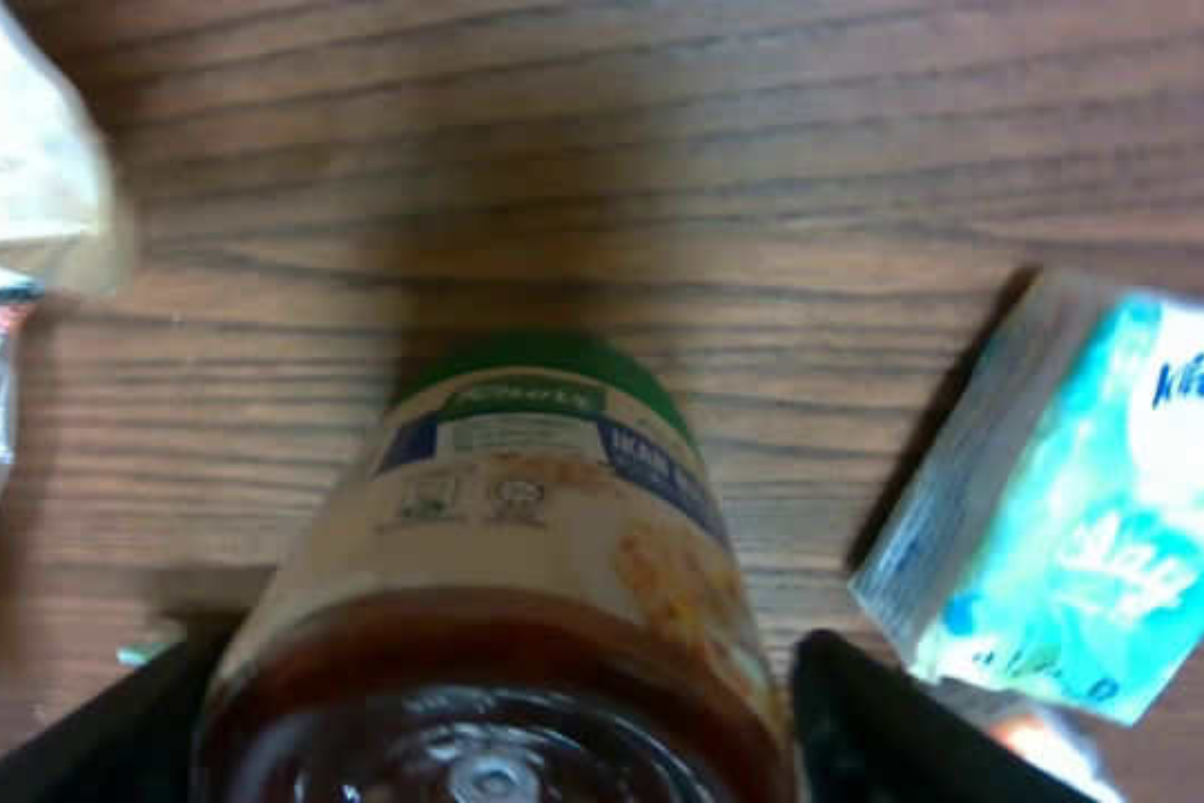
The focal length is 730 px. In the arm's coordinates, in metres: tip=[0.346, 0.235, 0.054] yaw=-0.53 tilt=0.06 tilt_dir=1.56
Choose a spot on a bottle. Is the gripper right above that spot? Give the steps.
Bottle: pixel (496, 647)
Spot straight below the gripper: (547, 459)
Offset right in the picture ≈ -0.003 m
Offset up in the picture ≈ 0.023 m (measured in the arm's xy plane; from this camera angle, the point appears below the landing spot)
Picture right, in the arm's axes = (cos(yaw), sin(yaw)) = (cos(-0.53), sin(-0.53)) = (0.863, -0.506)
Picture up, in the arm's axes = (-sin(yaw), cos(yaw)) = (0.506, 0.863)
Move = offset right × picture right + offset up × picture up = -0.003 × (0.863, -0.506) + 0.023 × (0.506, 0.863) = (0.009, 0.021) m
Target = tip + move = (0.346, 0.235) + (0.009, 0.021) = (0.355, 0.256) m
Length of the move = √(0.009² + 0.021²) = 0.023 m
Lined up (within 0.02 m)? 0.023 ≥ 0.02, so no
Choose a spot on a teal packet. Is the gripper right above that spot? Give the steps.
Teal packet: pixel (1062, 560)
Spot straight below the gripper: (547, 459)
Offset right in the picture ≈ 0.088 m
Offset up in the picture ≈ -0.003 m
Picture right, in the arm's axes = (cos(yaw), sin(yaw)) = (cos(-0.53), sin(-0.53)) = (0.863, -0.506)
Picture up, in the arm's axes = (-sin(yaw), cos(yaw)) = (0.506, 0.863)
Move = offset right × picture right + offset up × picture up = 0.088 × (0.863, -0.506) + (-0.003) × (0.506, 0.863) = (0.074, -0.047) m
Target = tip + move = (0.346, 0.235) + (0.074, -0.047) = (0.420, 0.188) m
Length of the move = √(0.074² + (-0.047)²) = 0.088 m
Lined up (within 0.02 m)? 0.088 ≥ 0.02, so no
